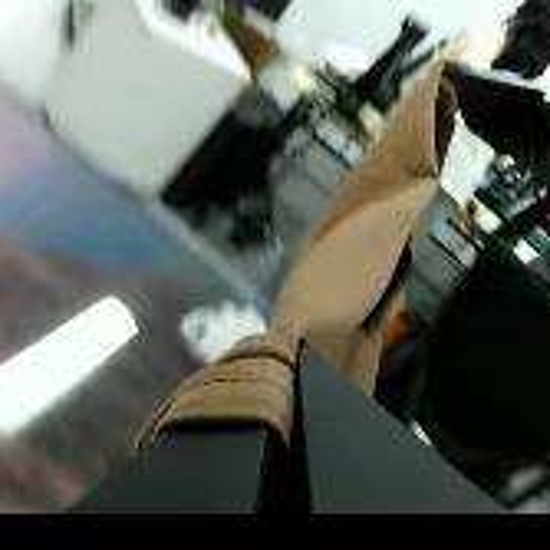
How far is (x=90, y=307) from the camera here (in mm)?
1041

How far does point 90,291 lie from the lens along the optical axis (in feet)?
3.509

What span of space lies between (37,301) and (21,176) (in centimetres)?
27.8

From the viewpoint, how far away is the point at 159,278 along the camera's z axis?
47.30 inches

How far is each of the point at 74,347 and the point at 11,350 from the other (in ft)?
0.290

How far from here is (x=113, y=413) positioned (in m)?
0.916

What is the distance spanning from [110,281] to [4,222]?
0.532 feet

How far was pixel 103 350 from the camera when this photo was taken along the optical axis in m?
0.990

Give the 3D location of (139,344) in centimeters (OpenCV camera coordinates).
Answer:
(-17.8, 9.1, 104.8)

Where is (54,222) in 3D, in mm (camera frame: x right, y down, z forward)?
(-317, -76, 1140)

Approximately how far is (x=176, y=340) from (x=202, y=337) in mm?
56

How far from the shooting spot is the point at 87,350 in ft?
3.188

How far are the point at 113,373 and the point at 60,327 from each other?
86 millimetres

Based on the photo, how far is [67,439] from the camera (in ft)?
2.763

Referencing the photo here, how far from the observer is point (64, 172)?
1.260 meters

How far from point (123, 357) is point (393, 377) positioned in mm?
901

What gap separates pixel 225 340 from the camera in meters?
1.186

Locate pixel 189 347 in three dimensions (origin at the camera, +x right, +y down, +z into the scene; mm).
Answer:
(-120, 102, 1119)
